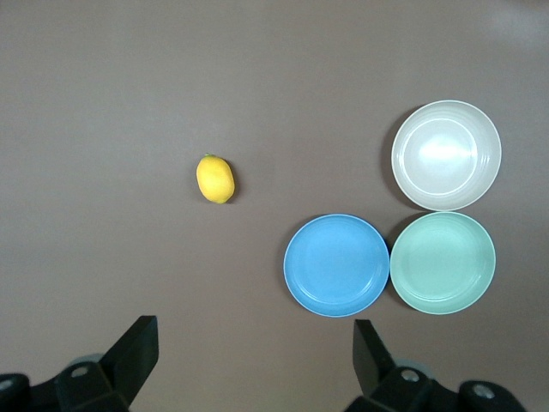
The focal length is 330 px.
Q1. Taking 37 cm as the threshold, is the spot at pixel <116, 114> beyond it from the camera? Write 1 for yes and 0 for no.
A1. 1

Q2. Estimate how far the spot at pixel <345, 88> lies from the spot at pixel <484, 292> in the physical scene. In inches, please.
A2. The distance is about 18.3 in.

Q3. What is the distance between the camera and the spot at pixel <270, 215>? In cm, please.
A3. That's 63.9 cm.

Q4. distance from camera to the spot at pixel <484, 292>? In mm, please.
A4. That's 625 mm.

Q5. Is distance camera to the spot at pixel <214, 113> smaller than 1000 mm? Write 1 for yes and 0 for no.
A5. 1

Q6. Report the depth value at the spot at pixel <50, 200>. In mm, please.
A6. Close to 640 mm.

